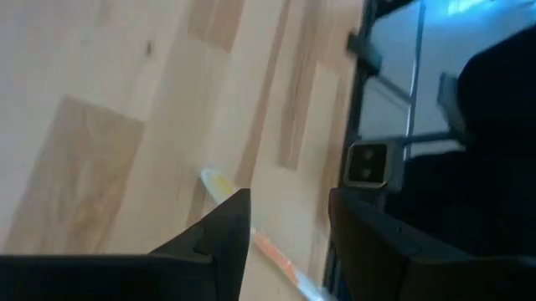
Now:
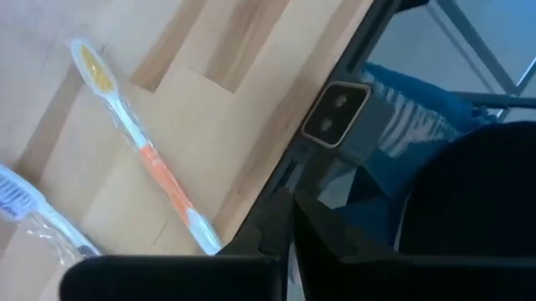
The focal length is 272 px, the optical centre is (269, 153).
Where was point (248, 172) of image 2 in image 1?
[319, 225]
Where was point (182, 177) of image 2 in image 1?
[281, 246]
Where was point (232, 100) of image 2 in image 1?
[297, 176]
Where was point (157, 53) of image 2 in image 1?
[247, 160]
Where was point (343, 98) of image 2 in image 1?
[370, 151]
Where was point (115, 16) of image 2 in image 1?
[218, 143]
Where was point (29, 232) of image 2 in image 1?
out of view
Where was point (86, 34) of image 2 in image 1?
[203, 162]
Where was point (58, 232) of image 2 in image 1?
out of view
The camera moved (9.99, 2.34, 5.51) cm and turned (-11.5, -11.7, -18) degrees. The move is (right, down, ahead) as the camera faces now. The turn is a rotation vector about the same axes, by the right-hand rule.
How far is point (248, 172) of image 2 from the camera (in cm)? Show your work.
In image 1: (319, 225)
Lens distortion: small
With the camera's turn undone = (319, 225) rotated by (11.5, 11.7, 18) degrees = (358, 192)
Parallax in x = 358 − 248 = 110 px
Pixels from centre = 358 − 269 = 89 px
Depth = (focal length × move right − pixels from centre × move ahead) / parallax = (272 × 9.99 − 89 × 5.51) / 110 = (2717.28 − 490.39) / 110 = 2226.89 / 110 = 20.2 cm
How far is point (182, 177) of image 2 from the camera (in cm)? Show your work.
In image 1: (281, 246)
Lens distortion: small
With the camera's turn undone = (281, 246) rotated by (11.5, 11.7, 18) degrees = (315, 198)
Parallax in x = 315 − 182 = 133 px
Pixels from centre = 315 − 269 = 46 px
Depth = (focal length × move right − pixels from centre × move ahead) / parallax = (272 × 9.99 − 46 × 5.51) / 133 = (2717.28 − 253.46) / 133 = 2463.82 / 133 = 18.5 cm
